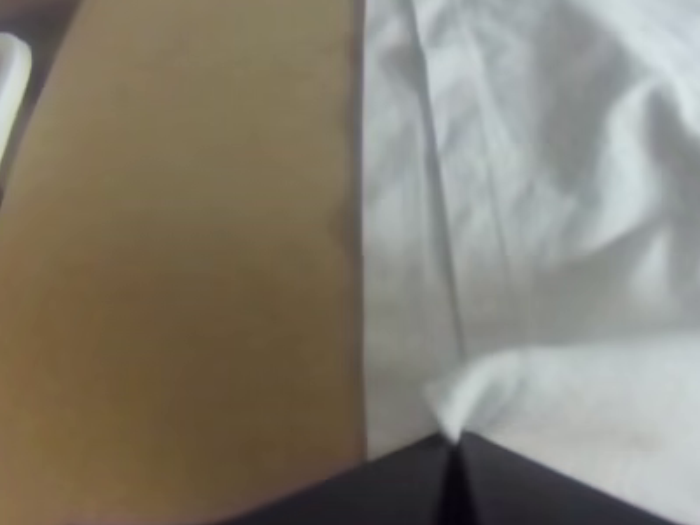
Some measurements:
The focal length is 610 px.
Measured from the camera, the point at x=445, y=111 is 11.1 inches away.
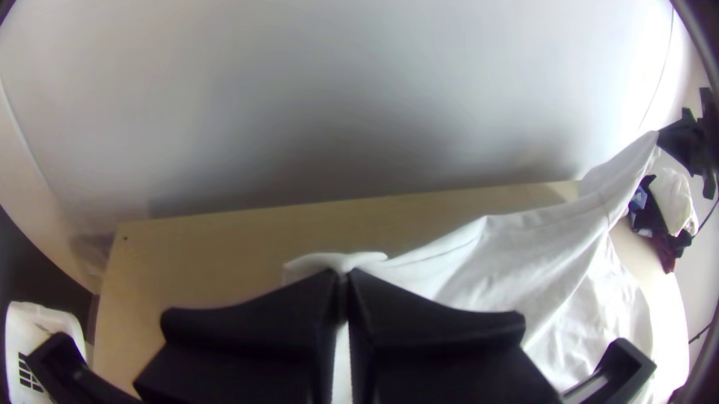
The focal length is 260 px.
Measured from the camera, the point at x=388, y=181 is 18.4 inches away.
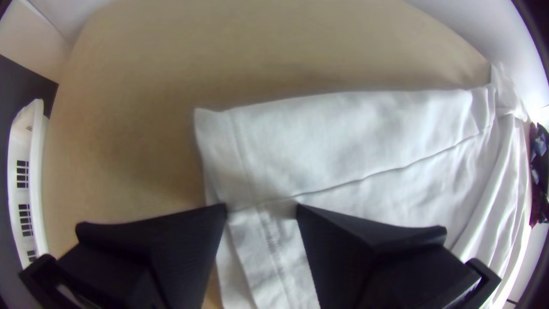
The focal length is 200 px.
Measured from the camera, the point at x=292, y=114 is 3.9 inches away.
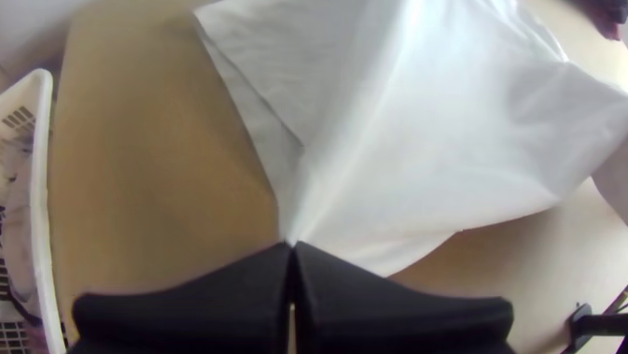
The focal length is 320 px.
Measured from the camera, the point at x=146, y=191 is 12.6 inches away.
